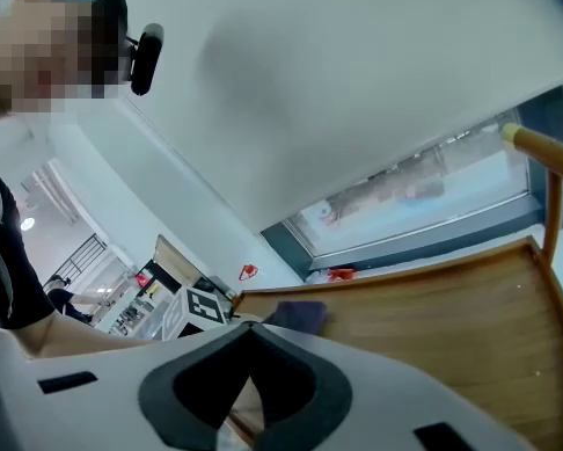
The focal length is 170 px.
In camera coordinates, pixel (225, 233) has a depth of 24.0 inches.
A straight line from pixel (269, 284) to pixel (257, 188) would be 14.9 inches long.
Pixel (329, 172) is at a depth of 15.6 inches.
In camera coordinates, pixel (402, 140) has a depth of 11.4 inches.
